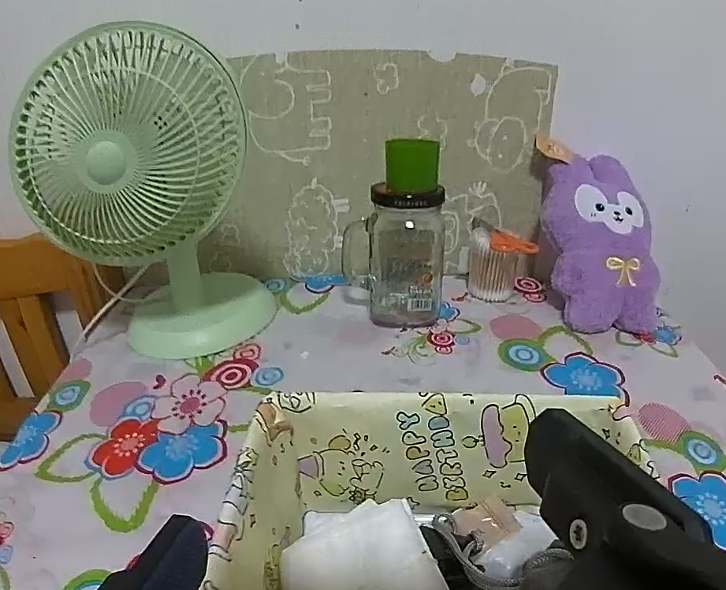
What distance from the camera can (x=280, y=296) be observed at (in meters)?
0.58

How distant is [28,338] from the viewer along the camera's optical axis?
2.047 ft

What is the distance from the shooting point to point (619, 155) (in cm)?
55.5

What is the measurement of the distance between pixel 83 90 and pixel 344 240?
14.77 inches

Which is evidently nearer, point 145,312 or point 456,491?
point 456,491

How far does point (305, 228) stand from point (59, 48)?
1.230 feet

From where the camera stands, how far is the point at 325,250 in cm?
61.9

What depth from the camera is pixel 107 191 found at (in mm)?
344

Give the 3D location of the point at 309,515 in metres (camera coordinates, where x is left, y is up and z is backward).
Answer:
(0.034, -0.132, -0.270)

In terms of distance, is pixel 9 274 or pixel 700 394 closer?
pixel 700 394

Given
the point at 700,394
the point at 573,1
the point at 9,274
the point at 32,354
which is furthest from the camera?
the point at 32,354

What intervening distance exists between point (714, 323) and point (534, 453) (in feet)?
2.55

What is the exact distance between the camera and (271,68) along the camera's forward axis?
0.52m

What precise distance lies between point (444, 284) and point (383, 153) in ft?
0.58

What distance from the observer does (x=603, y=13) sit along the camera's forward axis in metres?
0.47

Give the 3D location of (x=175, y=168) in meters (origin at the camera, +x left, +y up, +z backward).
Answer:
(0.146, 0.103, -0.353)

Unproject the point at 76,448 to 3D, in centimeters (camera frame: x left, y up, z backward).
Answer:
(24.6, -11.7, -34.5)

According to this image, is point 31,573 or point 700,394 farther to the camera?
point 700,394

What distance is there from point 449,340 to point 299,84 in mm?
340

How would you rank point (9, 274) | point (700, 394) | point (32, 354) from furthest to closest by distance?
point (32, 354)
point (9, 274)
point (700, 394)

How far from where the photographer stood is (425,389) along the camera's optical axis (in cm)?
40.7

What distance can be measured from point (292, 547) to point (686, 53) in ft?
2.30

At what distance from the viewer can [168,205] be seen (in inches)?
14.48
